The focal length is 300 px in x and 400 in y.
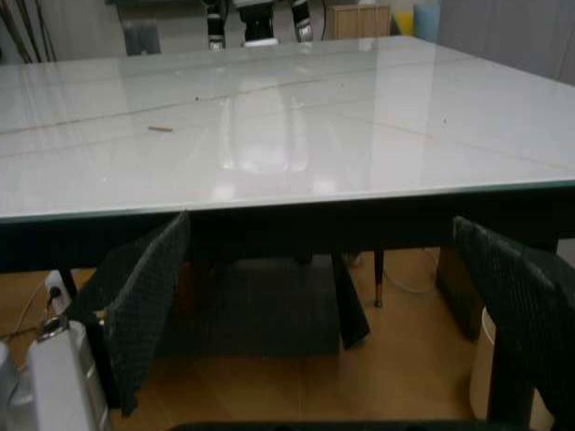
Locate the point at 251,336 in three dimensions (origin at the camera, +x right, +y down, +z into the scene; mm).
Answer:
(-133, 337, 1131)

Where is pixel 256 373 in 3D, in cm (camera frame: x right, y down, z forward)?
(-11.3, 43.3, 110.5)

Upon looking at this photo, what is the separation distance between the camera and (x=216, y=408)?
3.341 feet

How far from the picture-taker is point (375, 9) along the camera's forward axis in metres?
2.20

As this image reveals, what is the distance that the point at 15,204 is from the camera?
246mm

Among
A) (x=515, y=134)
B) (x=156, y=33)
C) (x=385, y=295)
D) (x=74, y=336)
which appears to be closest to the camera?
(x=74, y=336)

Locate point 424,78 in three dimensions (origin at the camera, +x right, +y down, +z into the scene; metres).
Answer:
(0.221, -0.166, 0.488)

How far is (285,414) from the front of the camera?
98.7cm

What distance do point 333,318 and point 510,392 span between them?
75.5cm

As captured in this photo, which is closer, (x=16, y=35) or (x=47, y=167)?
(x=47, y=167)

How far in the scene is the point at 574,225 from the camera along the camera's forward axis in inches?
9.46

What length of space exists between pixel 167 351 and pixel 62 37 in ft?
8.16

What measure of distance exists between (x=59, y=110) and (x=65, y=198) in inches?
11.90

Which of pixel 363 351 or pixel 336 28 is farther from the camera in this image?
pixel 336 28

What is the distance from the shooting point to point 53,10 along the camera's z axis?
8.083 ft

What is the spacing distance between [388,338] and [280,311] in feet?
1.43

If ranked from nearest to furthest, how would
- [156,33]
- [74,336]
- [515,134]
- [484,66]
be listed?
1. [74,336]
2. [515,134]
3. [484,66]
4. [156,33]

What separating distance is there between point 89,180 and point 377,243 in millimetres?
253

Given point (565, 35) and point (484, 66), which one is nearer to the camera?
point (484, 66)

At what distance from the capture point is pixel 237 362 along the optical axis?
1.15 meters

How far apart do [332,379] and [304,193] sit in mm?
965

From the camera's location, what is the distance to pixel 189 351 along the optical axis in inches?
45.85

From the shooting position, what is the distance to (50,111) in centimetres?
46.7
